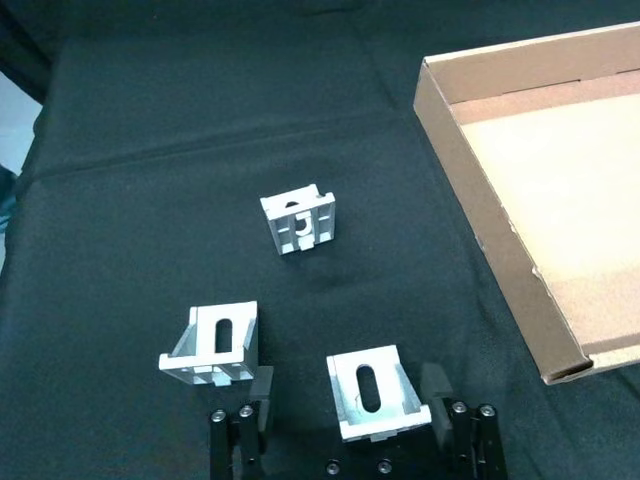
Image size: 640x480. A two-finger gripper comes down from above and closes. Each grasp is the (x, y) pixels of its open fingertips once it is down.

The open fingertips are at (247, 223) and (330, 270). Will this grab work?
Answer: Yes

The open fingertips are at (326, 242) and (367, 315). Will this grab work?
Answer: No

